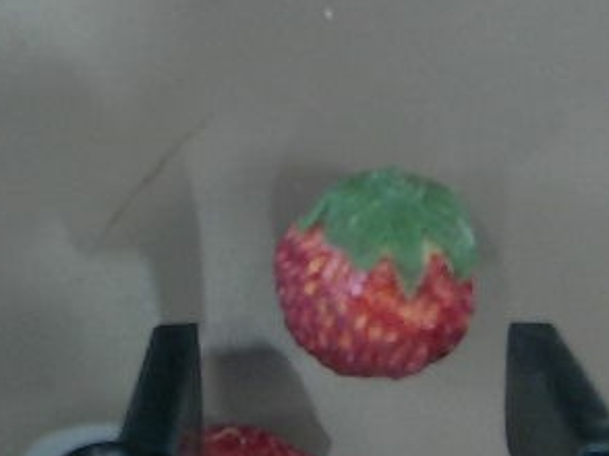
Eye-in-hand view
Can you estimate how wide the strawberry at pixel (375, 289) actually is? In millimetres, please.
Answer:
29mm.
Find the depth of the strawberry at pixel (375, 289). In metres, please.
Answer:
0.140m.
